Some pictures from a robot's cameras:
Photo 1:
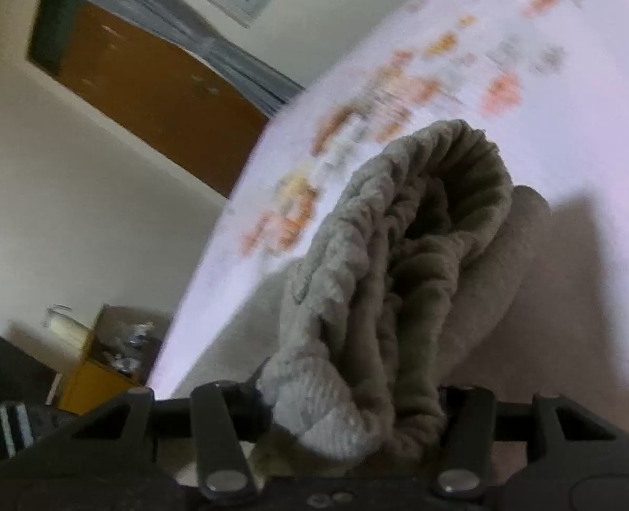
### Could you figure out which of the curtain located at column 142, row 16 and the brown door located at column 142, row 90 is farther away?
The brown door.

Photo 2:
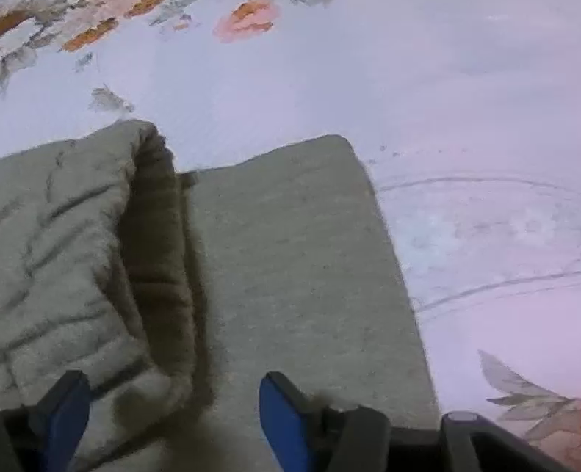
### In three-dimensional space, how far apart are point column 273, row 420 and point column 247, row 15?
40 centimetres.

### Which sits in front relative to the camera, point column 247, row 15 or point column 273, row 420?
Point column 273, row 420.

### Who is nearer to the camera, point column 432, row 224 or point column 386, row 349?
Point column 386, row 349.

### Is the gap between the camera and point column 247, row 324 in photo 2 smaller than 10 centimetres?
No.

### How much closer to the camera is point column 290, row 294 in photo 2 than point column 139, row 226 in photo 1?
225 centimetres.

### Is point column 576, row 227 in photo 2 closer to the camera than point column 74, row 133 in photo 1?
Yes.

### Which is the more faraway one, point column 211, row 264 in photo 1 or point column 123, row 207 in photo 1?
Point column 123, row 207 in photo 1.

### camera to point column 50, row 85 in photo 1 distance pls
228 centimetres.

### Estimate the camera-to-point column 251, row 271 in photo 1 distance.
68 centimetres.

